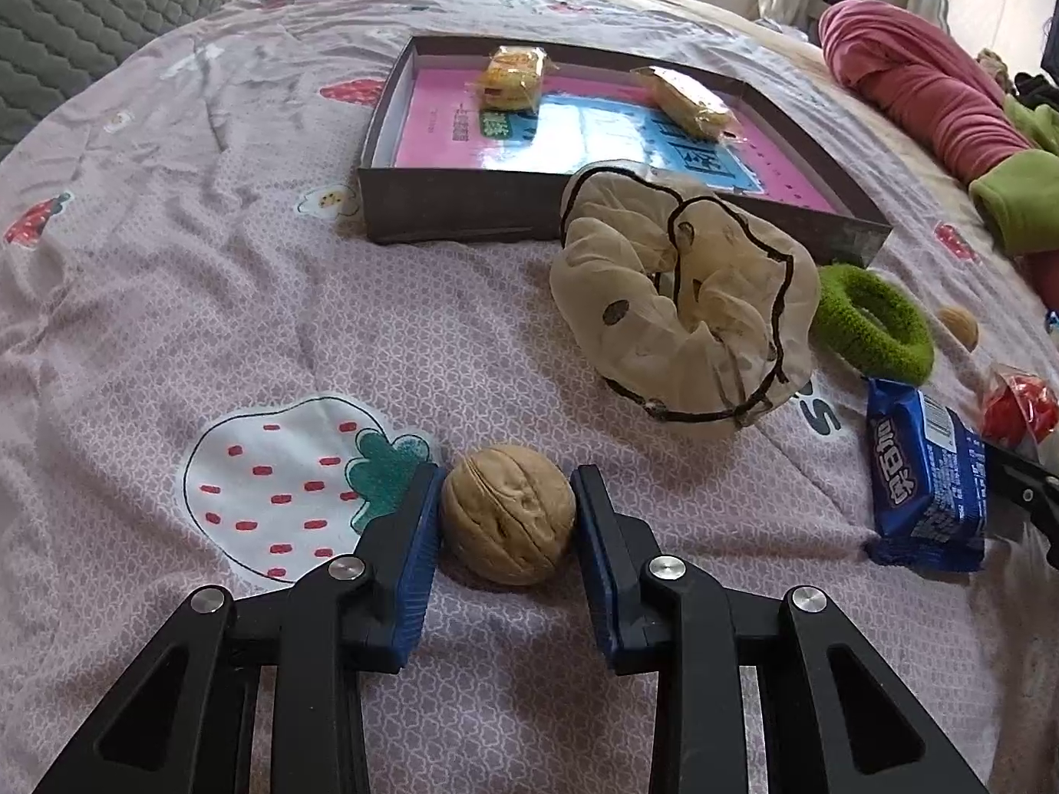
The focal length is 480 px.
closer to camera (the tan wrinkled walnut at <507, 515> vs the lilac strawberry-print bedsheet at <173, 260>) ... The tan wrinkled walnut.
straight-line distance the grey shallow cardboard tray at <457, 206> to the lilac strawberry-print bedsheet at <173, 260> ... 12.8 cm.
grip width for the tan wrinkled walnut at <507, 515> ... 3.1 cm.
